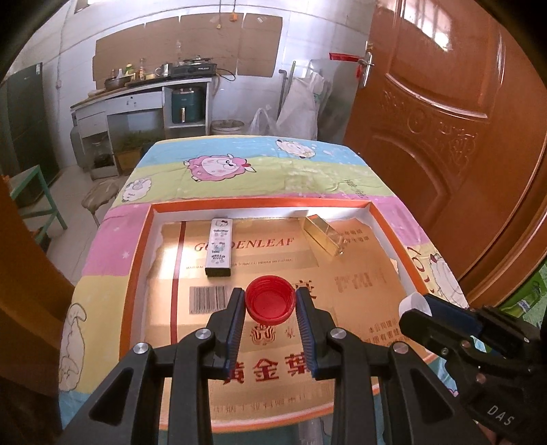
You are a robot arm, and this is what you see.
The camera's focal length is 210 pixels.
For this image, is the camera closer to the kitchen counter near (143,92) or not, when compared with the gold rectangular lighter near (323,236)? (Y/N)
N
Given the point at (219,65) and the white Hello Kitty case near (219,247), return the one closer to the camera. Tell me briefly.
The white Hello Kitty case near (219,247) is closer.
Can you tell me whether the pastel cartoon-sheep cloth near (239,167) or the red bottle cap near (270,301) is closer to the camera? Tell me briefly.
the red bottle cap
Roughly how far is the pastel cartoon-sheep cloth near (239,167) from the white Hello Kitty case near (219,247) in the actual scene, in millimeters? Tell me briefly.
I get 207 mm.
